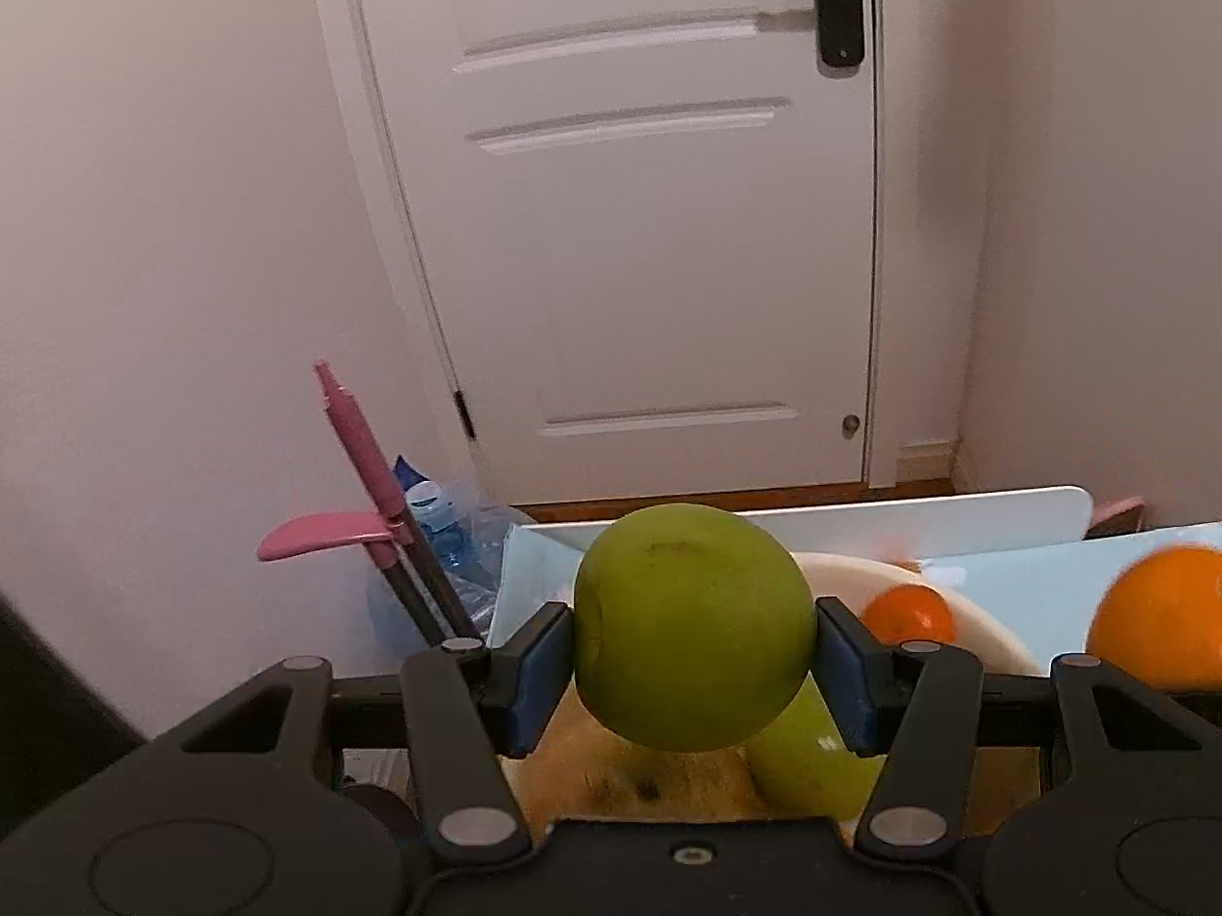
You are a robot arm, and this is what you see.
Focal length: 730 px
Edge to edge, the green apple near (x=694, y=619) spans 46 mm.
As for the green apple near (x=694, y=619) and the light blue daisy cloth near (x=1042, y=592), the farther away is the light blue daisy cloth.
